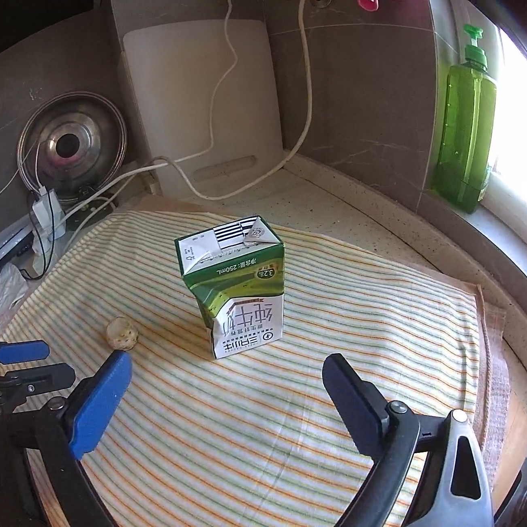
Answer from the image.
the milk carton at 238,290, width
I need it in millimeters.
Around 60 mm
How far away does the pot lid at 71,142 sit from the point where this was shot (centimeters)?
Around 45.0 cm
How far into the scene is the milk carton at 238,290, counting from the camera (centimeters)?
Around 16.2 cm
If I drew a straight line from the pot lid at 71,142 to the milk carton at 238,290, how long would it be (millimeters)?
Around 580 mm
